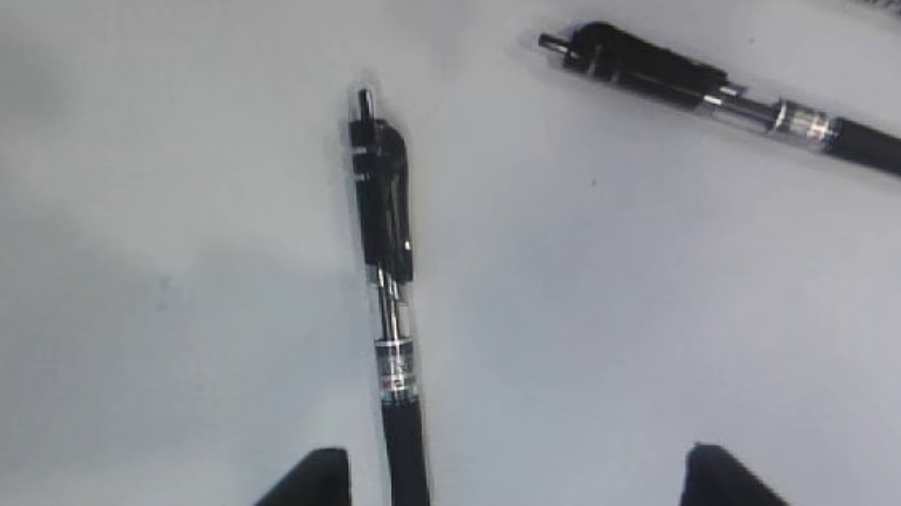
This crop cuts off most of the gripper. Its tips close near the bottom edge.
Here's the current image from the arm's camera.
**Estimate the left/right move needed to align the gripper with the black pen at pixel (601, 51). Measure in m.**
0.026m to the right or so.

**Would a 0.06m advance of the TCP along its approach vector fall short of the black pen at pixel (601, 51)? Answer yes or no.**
yes

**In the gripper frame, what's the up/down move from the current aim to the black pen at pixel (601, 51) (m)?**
A correction of 0.057m up.

